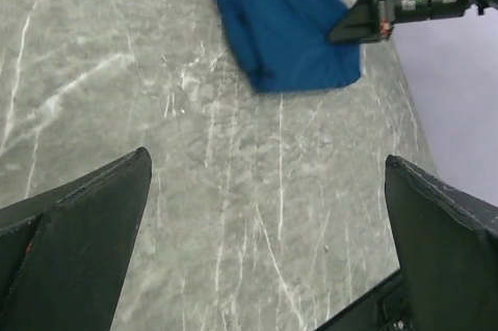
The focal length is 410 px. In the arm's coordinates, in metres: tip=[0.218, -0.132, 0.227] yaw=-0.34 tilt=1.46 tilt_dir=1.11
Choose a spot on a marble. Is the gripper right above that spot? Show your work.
Marble: at (90, 56)
Where the gripper would land: (46, 243)
Gap right in the image ≈ -0.010 m (as if seen from straight overhead; perspective puts the point's pixel right of the landing spot)
Gap up in the image ≈ 0.157 m
Image right, in the arm's axes = (cos(yaw), sin(yaw)) = (cos(-0.34), sin(-0.34)) = (0.943, -0.333)
Image up, in the arm's axes = (-sin(yaw), cos(yaw)) = (0.333, 0.943)
Move = gap right * image right + gap up * image up = -0.010 * (0.943, -0.333) + 0.157 * (0.333, 0.943) = (0.043, 0.151) m
Goal = tip + move = (0.218, -0.132) + (0.043, 0.151) = (0.261, 0.019) m
Distance to move = sqrt(0.043^2 + 0.151^2) = 0.157 m
Lined up (within 0.02 m)? 0.157 >= 0.02, so no
